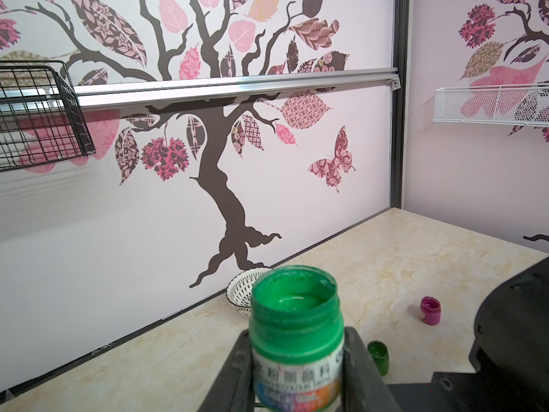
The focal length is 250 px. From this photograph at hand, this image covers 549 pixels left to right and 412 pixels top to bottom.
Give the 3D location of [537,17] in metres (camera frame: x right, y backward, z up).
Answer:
(0.576, -0.499, 0.386)

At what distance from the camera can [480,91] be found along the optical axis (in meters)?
0.616

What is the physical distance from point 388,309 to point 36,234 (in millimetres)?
636

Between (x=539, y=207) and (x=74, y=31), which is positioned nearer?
(x=74, y=31)

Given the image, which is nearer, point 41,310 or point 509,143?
point 41,310

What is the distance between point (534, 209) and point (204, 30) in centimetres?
86.9

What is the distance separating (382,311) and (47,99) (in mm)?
651

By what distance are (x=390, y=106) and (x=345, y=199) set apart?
0.334 meters

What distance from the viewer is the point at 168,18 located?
475 mm

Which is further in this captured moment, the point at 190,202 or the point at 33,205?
the point at 190,202

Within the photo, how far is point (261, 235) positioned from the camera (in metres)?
0.677

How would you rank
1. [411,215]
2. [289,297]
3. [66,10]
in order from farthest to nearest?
1. [411,215]
2. [66,10]
3. [289,297]

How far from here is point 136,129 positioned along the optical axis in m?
0.494

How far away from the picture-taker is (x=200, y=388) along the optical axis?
404 millimetres

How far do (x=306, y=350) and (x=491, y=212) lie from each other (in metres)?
0.858

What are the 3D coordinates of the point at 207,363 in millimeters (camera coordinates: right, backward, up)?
(-111, -442, -249)

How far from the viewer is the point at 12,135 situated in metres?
0.409

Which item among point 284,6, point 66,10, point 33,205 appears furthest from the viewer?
point 284,6

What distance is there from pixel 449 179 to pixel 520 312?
77.6 cm

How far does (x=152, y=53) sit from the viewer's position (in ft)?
1.559

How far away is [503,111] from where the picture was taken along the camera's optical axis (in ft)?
1.922

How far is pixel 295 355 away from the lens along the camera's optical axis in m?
0.074

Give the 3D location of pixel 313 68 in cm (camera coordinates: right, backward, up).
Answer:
(10.3, -64.2, 33.4)
